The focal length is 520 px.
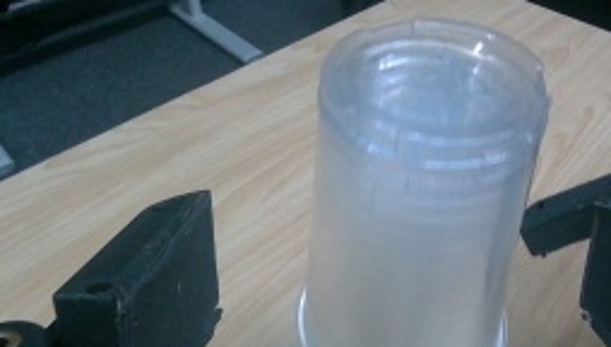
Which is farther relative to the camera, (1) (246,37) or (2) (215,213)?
(1) (246,37)

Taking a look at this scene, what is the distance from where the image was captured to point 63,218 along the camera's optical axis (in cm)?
35.0

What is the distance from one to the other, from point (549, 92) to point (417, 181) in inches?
15.08

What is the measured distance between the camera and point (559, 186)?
0.349m

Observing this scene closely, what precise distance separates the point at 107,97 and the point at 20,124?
0.739ft

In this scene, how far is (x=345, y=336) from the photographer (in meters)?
0.148

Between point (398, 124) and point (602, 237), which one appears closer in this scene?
point (602, 237)

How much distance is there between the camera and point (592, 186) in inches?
7.43

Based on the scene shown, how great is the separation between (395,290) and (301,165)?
255mm

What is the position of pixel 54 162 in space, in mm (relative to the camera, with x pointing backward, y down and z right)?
(-392, -7, -179)

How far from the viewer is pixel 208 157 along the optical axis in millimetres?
389

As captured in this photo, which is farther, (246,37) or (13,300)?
(246,37)

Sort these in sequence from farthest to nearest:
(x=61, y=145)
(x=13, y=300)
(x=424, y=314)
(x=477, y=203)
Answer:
(x=61, y=145) > (x=13, y=300) > (x=424, y=314) > (x=477, y=203)

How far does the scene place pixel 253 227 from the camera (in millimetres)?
336

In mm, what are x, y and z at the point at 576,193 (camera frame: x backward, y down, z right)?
(-190, 8, 103)

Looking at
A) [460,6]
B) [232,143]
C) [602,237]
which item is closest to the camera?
[602,237]

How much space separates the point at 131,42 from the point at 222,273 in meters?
1.601

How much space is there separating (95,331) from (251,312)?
22.9 centimetres

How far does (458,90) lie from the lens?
114 millimetres

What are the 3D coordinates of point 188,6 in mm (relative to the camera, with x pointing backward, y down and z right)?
(-1771, -537, -371)

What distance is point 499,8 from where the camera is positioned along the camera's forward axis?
1.819 feet

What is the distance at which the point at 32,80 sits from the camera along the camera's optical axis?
1610 mm

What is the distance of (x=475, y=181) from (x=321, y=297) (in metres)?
0.066
